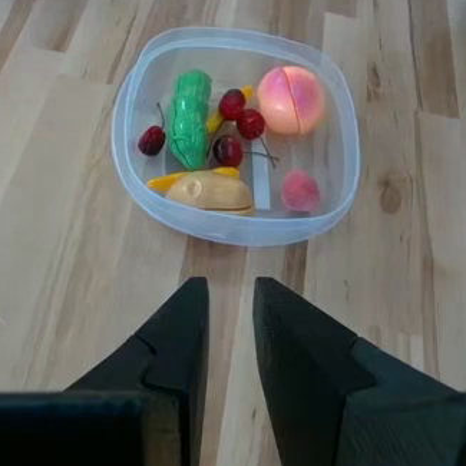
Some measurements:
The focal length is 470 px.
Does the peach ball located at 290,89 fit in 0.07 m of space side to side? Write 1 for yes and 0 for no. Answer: 1
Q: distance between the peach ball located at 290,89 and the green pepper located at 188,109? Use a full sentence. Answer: The actual distance between the peach ball located at 290,89 and the green pepper located at 188,109 is close to 0.077 m.
